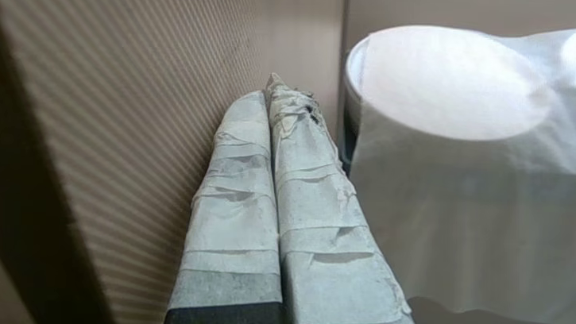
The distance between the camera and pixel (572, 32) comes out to 76.7 cm.
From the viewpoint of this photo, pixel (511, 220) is 64.4 cm away.
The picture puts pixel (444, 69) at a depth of 69.4 cm.
